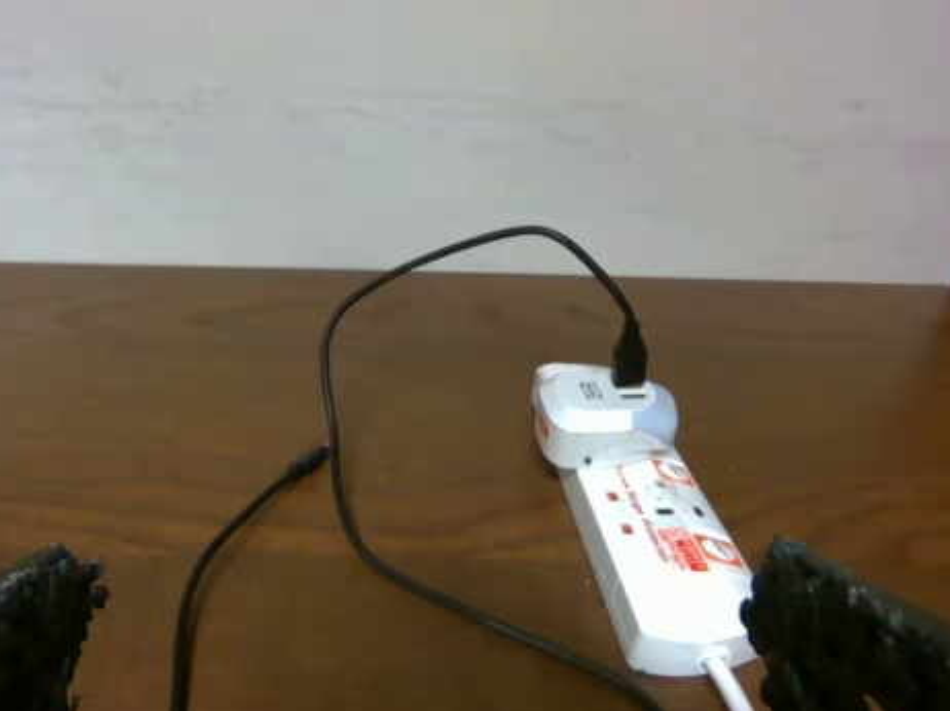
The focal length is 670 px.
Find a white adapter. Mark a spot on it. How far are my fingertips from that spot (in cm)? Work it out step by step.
Where the fingertips would meet: pixel (403, 611), depth ≈ 9.5 cm
White adapter: pixel (665, 555), depth ≈ 28.9 cm
Forward = object depth − fingertip depth = 28.9 − 9.5 = 19.4 cm
Right of the fingertips ≈ 11.3 cm
Down from the fingertips ≈ 4.8 cm
Distance = √(forward² + right² + down²) = √(19.4² + 11.3² + 4.8²) = 23.0 cm
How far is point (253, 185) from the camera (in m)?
0.57
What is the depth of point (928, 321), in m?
0.56
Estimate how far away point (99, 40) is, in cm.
51.2
